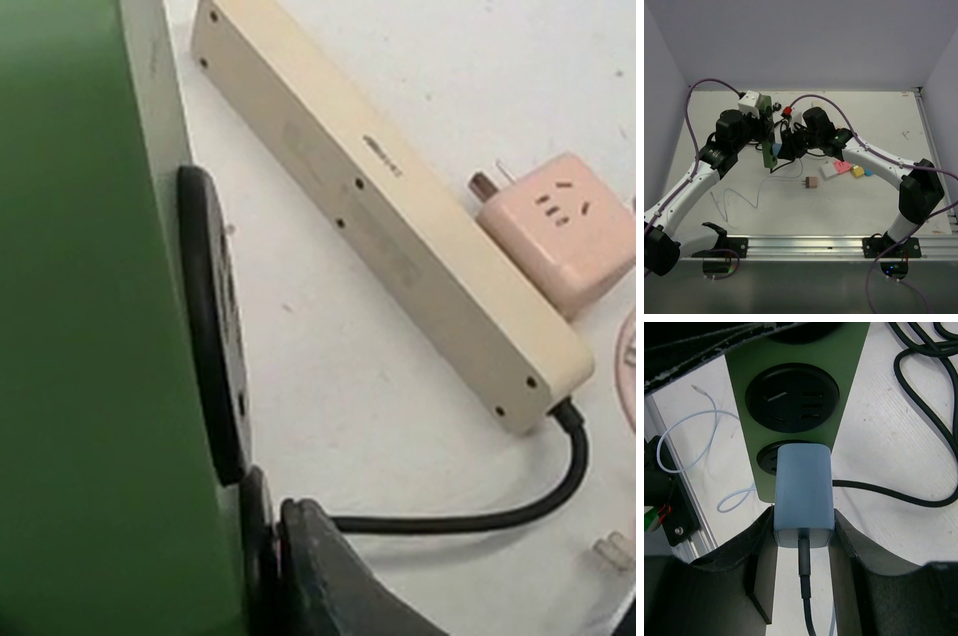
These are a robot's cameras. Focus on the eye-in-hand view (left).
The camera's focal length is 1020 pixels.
Find the true width of the pink adapter located at <567, 227>.
Close to 0.060 m.
What's the range from the camera to the pink adapter located at <567, 227>?
Estimated at 0.430 m.
Need depth of the beige power strip located at <393, 201> from the camera.
Depth: 0.437 m.
